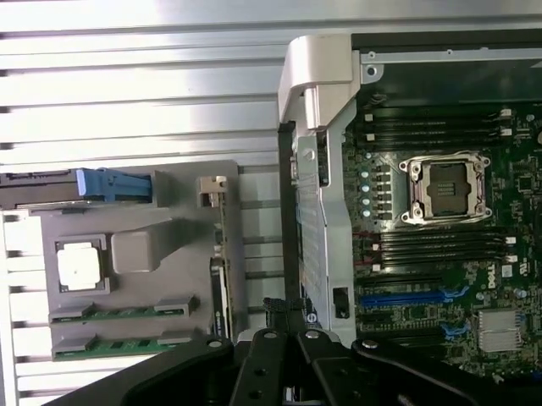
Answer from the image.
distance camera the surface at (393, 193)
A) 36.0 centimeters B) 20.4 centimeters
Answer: A)
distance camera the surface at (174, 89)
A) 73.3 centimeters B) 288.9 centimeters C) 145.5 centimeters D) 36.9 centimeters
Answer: D)
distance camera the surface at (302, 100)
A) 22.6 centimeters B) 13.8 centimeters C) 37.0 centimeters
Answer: A)
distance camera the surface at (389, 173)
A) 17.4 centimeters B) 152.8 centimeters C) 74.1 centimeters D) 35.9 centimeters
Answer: D)
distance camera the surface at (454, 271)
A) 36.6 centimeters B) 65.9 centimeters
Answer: A)
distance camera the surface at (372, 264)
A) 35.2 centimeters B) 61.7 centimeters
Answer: A)
